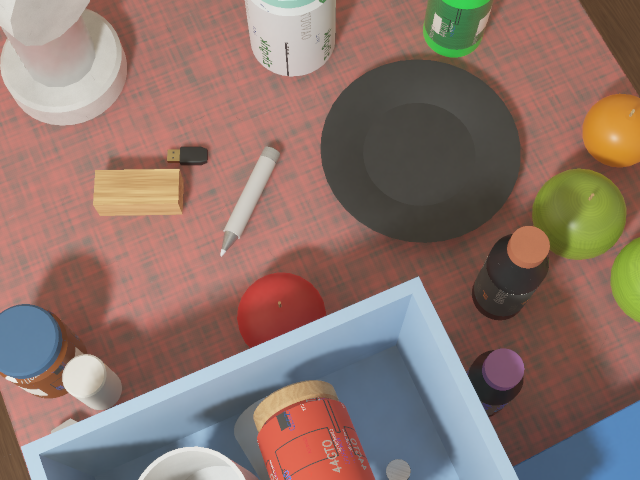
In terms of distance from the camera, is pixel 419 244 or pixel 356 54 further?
pixel 356 54

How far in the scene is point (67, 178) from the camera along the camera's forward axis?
901 mm

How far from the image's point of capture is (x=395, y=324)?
76.2 cm

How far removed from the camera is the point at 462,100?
0.914 meters

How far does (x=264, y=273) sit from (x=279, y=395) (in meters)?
0.195

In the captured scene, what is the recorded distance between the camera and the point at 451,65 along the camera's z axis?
0.920 m

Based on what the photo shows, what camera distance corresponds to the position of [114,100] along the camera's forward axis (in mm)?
921

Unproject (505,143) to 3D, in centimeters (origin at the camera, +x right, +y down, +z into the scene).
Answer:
(17.3, -9.0, 89.6)

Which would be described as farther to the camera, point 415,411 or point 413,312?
point 415,411

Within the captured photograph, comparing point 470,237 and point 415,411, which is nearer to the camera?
point 415,411

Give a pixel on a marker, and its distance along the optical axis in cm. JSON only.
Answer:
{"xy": [249, 197], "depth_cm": 87.7}

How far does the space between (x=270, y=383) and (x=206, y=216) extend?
195 mm

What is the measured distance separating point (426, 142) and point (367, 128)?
2.26 inches

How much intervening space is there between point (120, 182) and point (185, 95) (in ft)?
0.386

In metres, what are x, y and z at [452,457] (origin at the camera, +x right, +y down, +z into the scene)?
(0.110, 0.181, 0.798)

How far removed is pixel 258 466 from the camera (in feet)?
2.471

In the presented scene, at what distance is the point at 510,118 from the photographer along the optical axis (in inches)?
35.49

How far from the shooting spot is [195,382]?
2.188 ft
